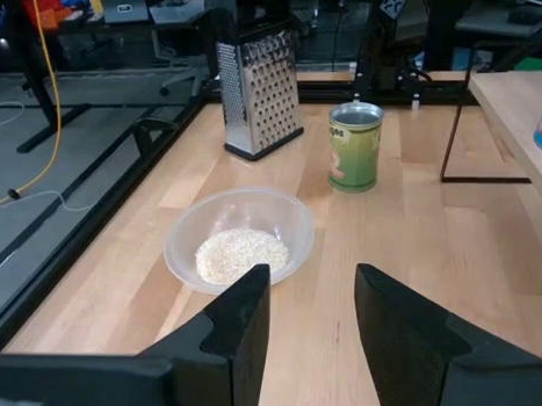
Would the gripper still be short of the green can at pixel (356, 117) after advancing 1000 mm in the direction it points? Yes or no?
No
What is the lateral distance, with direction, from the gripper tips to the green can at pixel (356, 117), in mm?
91 mm to the right
